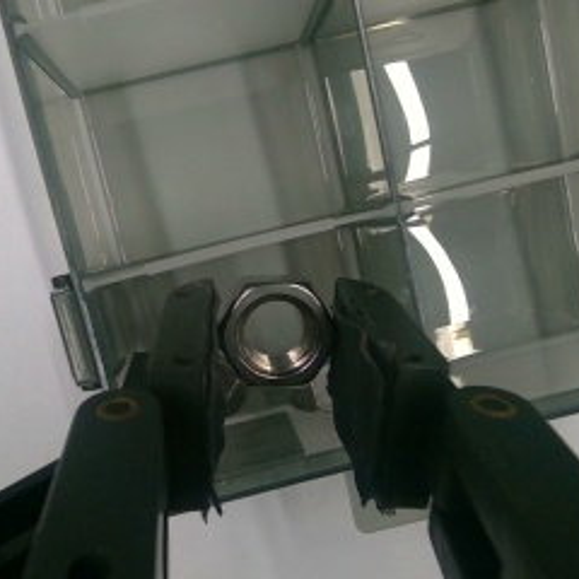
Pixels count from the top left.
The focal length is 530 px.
How much is the width of the large steel nut at (271,365)?
18 mm

